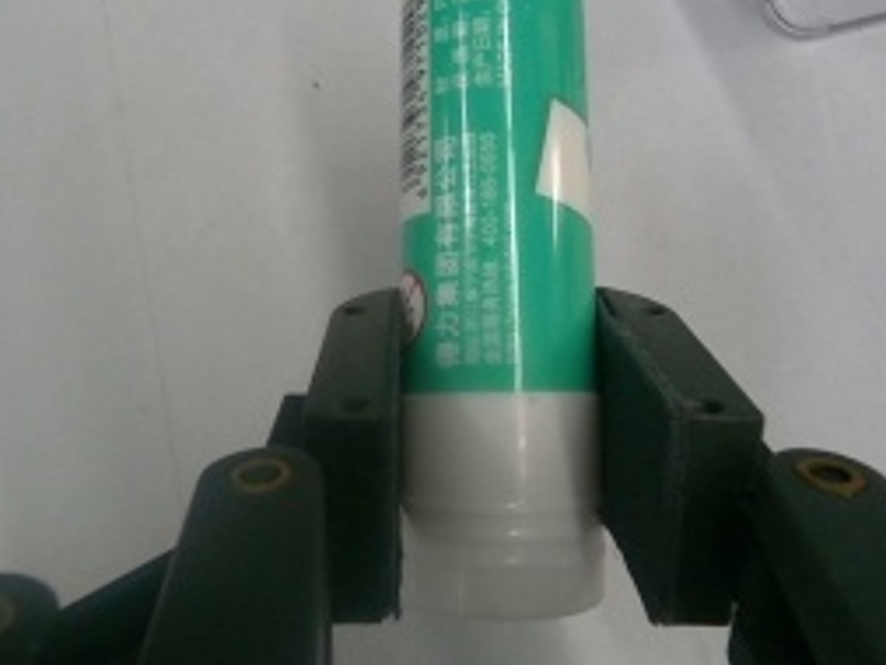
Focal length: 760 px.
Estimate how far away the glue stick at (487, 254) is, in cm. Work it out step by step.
True size: about 2.0 cm
Edges: (405, 257), (590, 252)
Apparent size = sqrt((590 - 405)^2 + (257 - 252)^2) = 185 px
Depth = focal length * true size / apparent size = 760 * 2.0 / 185 = 8.2 cm
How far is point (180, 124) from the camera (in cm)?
18.5
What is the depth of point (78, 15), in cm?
19.7
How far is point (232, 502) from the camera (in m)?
0.063
